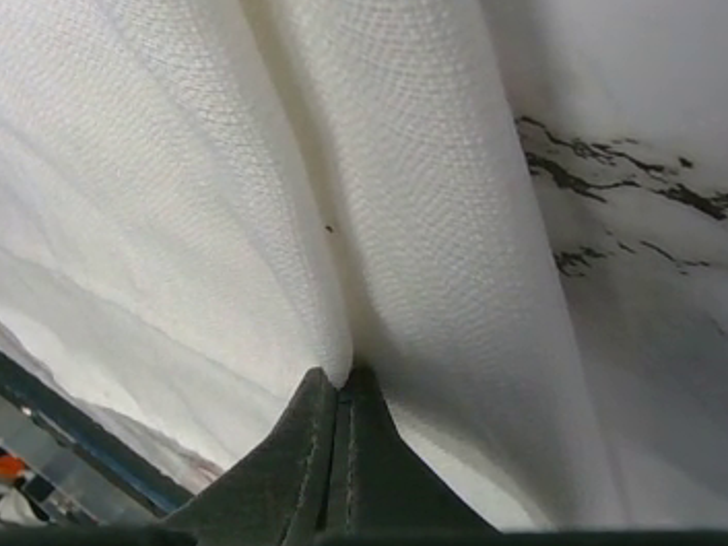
Prompt: Give the depth of the surface at (442, 303) relative to the camera. I need it in m. Tell me briefly.
Response: Around 0.106 m.

Prompt: What's the z-distance of the napkin at (126, 91) from the camera in m? Tell me briefly.
Response: 0.125 m, roughly.

Prompt: Find which of the surface at (475, 524) and the surface at (240, 99) lies farther from the camera. Tell me briefly.
Response: The surface at (240, 99) sits farther back.

